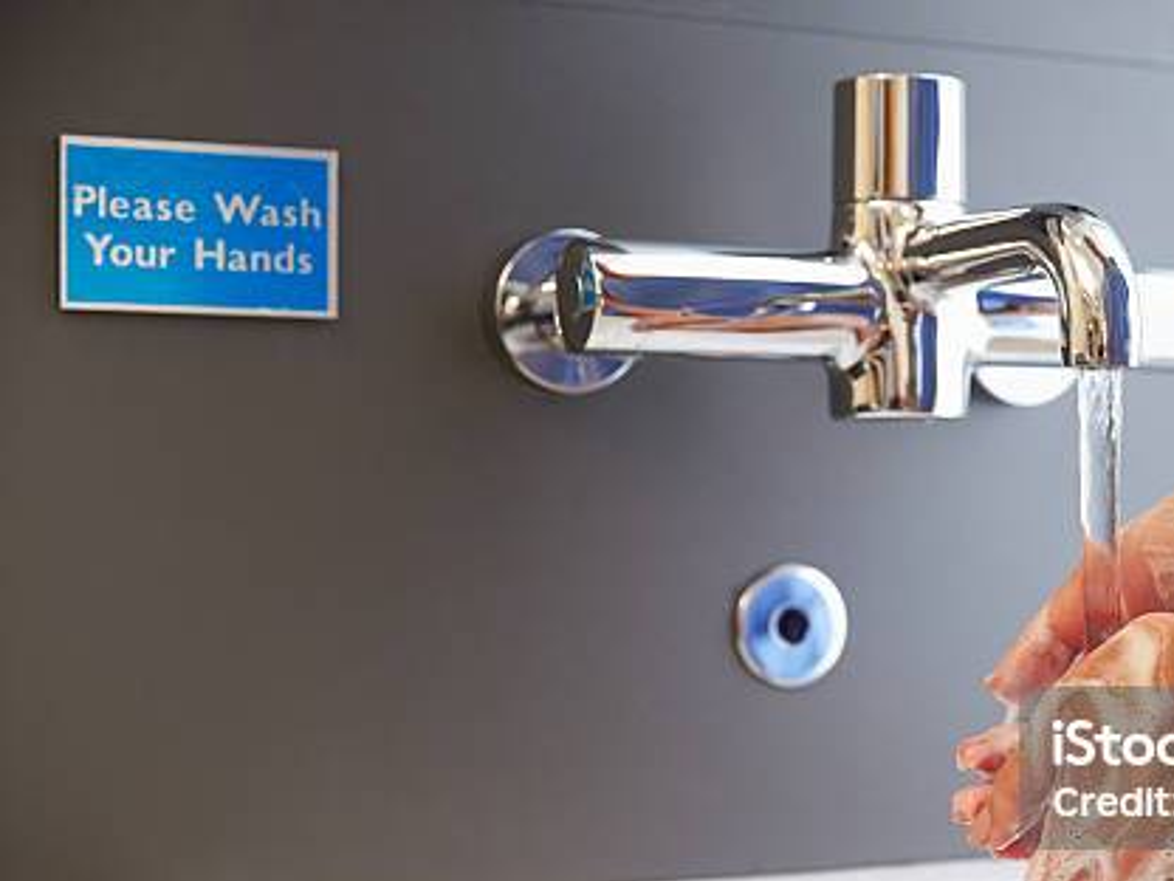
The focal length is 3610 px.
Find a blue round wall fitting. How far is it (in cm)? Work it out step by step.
Location: (791, 625)
Opposite edges: (777, 687), (805, 566)
Apparent span = sqrt((805 - 777)**2 + (687 - 566)**2) = 124 px
Physical span ~ 5.6 cm
Depth = focal length * physical span / apparent span = 3610 * 5.6 / 124 = 163.0 cm
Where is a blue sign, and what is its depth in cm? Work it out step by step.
Location: (196, 227)
Opposite edges: (60, 218), (334, 238)
Apparent span = sqrt((334 - 60)**2 + (238 - 218)**2) = 275 px
Physical span ~ 11.4 cm
Depth = focal length * physical span / apparent span = 3610 * 11.4 / 275 = 149.7 cm
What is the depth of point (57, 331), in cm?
147.5
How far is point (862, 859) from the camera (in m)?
1.656
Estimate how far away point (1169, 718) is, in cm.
115.8
